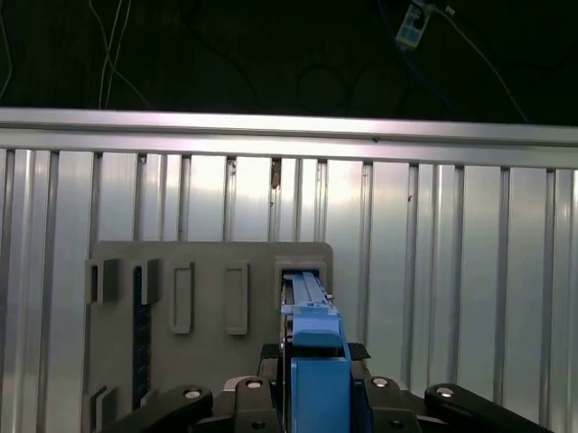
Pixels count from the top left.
Between the spot at pixel column 268, row 416 and the spot at pixel column 449, row 191, which is further from where the shot was taken?
Answer: The spot at pixel column 449, row 191
I'd like the distance from the camera to the spot at pixel column 265, row 248. Measure in inches.
Answer: Around 12 inches
Which is closer to where the photo was taken from, the spot at pixel column 32, row 35 or the spot at pixel column 450, row 409?
Answer: The spot at pixel column 450, row 409
What's the distance to the spot at pixel column 130, row 262 from the camera position (inches)?
Answer: Around 12 inches
